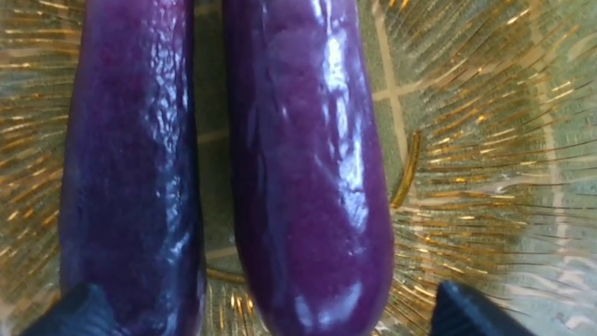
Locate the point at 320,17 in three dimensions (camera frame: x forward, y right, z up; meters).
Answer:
(0.172, 0.006, 0.038)

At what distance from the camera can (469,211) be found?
231 millimetres

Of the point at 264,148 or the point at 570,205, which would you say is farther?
the point at 570,205

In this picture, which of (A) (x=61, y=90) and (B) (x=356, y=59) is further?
(A) (x=61, y=90)

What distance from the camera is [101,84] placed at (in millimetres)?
171

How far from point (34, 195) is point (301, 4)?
0.353ft

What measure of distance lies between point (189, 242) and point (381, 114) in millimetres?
77

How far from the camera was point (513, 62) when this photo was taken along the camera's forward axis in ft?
0.719

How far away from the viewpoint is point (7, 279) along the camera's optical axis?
0.215m

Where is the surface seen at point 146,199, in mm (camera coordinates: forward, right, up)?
(175, -40, -8)

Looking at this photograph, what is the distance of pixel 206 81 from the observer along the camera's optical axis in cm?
21.4

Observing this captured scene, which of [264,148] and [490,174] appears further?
[490,174]

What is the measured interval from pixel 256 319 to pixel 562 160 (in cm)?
11.4

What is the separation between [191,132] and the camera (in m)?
0.184

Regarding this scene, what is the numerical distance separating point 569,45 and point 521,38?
0.014 metres

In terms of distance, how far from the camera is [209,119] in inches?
8.52

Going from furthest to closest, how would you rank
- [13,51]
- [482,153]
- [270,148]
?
1. [482,153]
2. [13,51]
3. [270,148]

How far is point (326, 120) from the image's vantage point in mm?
176

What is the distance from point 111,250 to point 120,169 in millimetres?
22

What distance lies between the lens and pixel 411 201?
228 mm

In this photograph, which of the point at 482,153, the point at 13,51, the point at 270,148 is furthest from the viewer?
the point at 482,153

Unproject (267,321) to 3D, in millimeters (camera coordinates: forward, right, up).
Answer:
(194, -9, -44)

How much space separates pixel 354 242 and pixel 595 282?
3.65 inches
